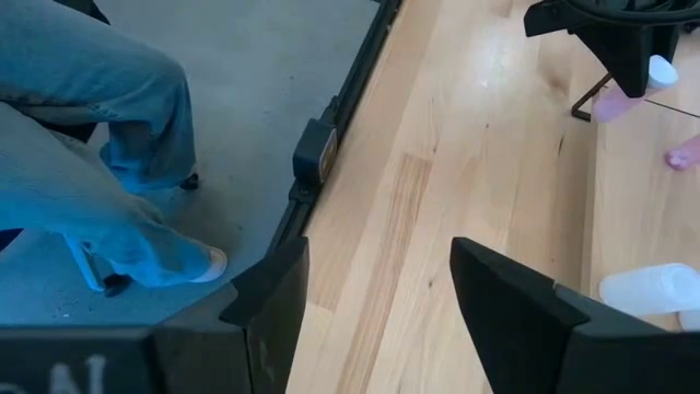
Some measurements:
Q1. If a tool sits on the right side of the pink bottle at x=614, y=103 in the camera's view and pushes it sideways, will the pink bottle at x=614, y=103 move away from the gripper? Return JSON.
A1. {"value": "no"}

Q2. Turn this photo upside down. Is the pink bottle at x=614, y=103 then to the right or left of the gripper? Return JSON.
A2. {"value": "left"}

